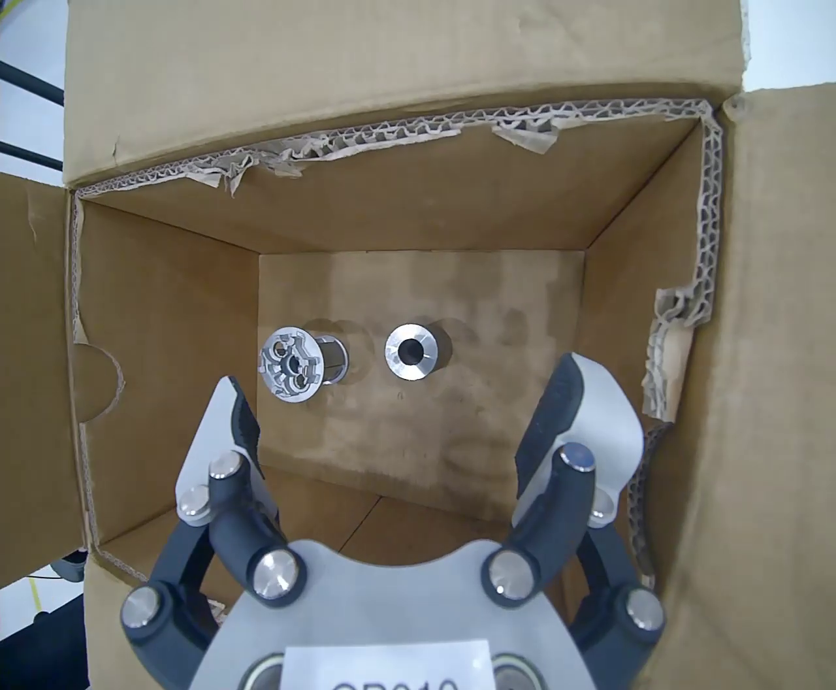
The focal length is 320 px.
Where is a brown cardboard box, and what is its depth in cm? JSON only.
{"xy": [562, 245], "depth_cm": 21.6}
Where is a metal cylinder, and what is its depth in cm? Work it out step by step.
Position in the image: (297, 362)
Endpoints: (294, 402), (310, 333)
Size in pixels = √((310 - 294)² + (402 - 333)²) = 71 px
Actual size ≈ 5.5 cm
Distance = focal length · actual size / size in pixels = 320 · 5.5 / 71 = 24.8 cm
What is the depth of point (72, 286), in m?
0.17
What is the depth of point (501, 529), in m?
0.25
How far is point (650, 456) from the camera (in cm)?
11.2
